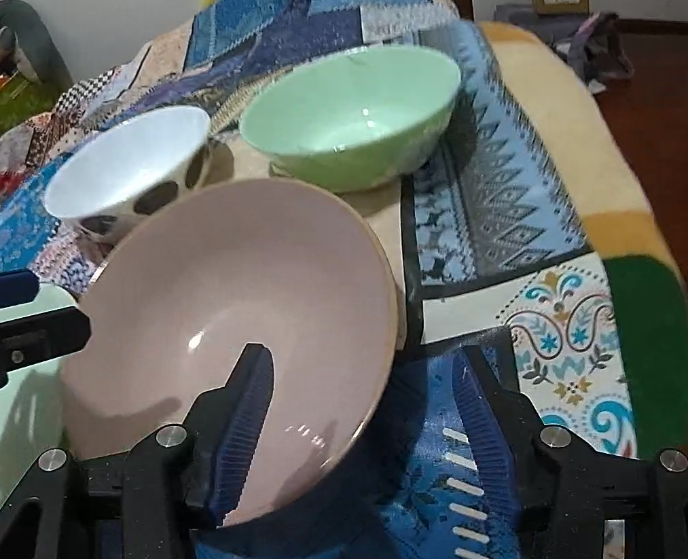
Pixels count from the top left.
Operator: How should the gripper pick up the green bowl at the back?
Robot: Grip it gently by the rim with one finger inside and one outside, and keep it level while lifting so it doesn't knock the bowls beside it.
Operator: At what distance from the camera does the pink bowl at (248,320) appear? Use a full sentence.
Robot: The pink bowl at (248,320) sits 20.8 centimetres from the camera.
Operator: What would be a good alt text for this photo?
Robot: A black gripper reaches over several bowls set out on a colourful patterned cloth.
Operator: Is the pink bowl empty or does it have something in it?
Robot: The pink bowl is empty.
